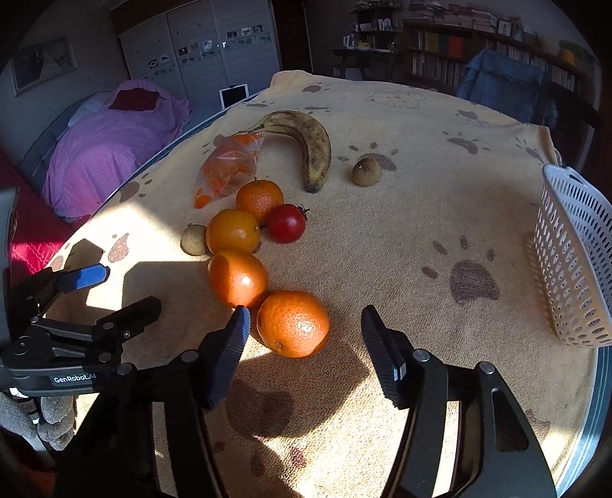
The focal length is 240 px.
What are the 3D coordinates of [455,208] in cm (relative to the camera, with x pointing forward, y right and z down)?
(18.2, 14.1, -3.9)

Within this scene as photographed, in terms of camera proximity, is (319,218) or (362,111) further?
(362,111)

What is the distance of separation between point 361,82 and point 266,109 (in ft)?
0.757

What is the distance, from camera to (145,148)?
1019 millimetres

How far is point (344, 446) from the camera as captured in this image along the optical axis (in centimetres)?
9.1

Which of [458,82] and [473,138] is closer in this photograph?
[473,138]

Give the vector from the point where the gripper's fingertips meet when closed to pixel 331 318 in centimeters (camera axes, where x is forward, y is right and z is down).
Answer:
(1.4, 1.7, 0.6)

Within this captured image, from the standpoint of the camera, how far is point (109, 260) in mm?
202

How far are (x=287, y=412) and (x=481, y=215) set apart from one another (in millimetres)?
224

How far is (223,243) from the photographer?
0.521 ft

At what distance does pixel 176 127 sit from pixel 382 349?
78.90 inches

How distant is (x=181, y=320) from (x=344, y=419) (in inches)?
5.06

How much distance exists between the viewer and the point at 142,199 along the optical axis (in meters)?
0.263

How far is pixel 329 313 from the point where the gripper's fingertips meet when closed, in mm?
23

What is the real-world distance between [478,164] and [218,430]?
13.97 inches

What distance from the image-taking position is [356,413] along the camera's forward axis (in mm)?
103

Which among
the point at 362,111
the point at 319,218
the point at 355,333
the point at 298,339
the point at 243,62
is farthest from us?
the point at 243,62

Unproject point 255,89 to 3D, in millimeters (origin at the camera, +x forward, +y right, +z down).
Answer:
(2899, -717, -2430)

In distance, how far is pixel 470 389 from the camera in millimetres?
55

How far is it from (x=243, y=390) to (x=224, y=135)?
0.363 metres

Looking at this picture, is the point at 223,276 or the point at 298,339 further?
the point at 223,276

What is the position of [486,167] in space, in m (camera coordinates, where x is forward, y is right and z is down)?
(0.208, 0.222, -0.101)

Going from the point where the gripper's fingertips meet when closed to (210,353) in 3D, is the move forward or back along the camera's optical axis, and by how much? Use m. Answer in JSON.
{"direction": "back", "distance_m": 0.052}

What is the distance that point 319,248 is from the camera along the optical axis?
0.584 ft

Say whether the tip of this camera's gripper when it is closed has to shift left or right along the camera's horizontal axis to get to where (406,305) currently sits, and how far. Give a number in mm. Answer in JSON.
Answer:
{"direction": "right", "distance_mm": 66}

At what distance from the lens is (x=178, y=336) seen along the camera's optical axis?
5.64 inches

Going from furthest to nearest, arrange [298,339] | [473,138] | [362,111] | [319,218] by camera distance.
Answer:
[362,111]
[473,138]
[319,218]
[298,339]
